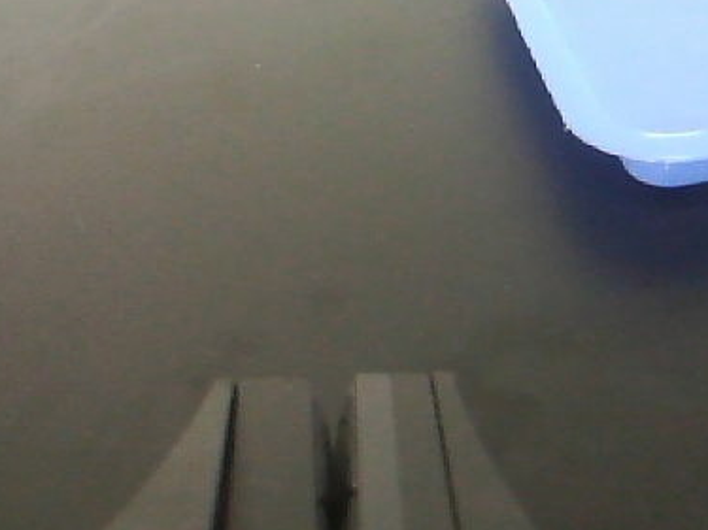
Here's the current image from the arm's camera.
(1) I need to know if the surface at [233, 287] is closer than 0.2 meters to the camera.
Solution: No
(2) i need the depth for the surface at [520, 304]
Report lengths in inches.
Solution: Approximately 11.6 inches
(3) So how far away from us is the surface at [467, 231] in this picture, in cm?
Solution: Approximately 32.5 centimeters
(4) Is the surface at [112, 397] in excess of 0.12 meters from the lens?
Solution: Yes
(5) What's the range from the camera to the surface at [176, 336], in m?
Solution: Approximately 0.311 meters
